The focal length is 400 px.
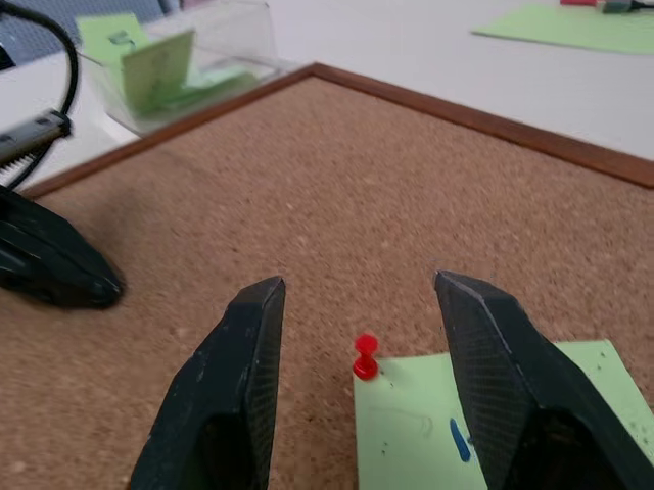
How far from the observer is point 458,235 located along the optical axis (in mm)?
162

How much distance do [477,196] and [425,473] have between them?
11.8cm

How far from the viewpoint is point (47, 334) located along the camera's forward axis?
0.509ft

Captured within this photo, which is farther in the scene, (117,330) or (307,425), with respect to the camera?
(117,330)

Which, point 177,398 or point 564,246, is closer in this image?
point 177,398

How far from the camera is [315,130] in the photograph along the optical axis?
247 millimetres

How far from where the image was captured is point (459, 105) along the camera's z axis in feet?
0.779

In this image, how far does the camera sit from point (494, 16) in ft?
1.285

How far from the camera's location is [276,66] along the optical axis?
370 mm

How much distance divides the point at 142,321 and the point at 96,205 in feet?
0.335

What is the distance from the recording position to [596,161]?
18.1 centimetres

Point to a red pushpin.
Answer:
(365, 356)

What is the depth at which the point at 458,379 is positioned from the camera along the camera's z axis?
0.330ft

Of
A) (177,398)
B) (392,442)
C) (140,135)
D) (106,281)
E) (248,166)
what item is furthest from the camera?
(140,135)

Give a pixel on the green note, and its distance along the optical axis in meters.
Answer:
(439, 419), 0.111 meters

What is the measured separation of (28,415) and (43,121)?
0.437ft

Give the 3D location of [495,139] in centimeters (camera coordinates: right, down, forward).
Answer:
(9.1, -5.7, 21.1)

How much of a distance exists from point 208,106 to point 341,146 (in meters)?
0.126

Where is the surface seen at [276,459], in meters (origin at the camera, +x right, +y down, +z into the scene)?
(-0.013, 0.059, 0.110)
